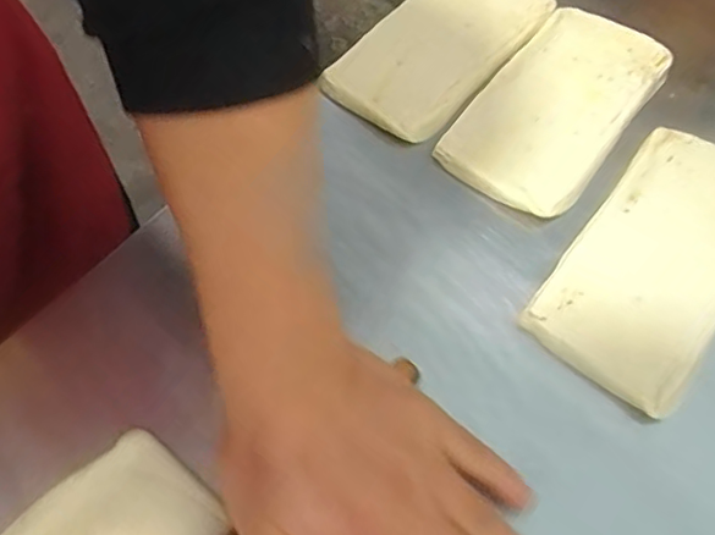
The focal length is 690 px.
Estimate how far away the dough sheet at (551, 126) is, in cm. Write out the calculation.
Edge pixels: (617, 22), (489, 198)
Physical span ≈ 15.0 cm
Span in pixels = sqrt((617 - 489)^2 + (198 - 22)^2) = 218 px
Distance = focal length * physical span / span in pixels = 690 * 15.0 / 218 = 47.5 cm
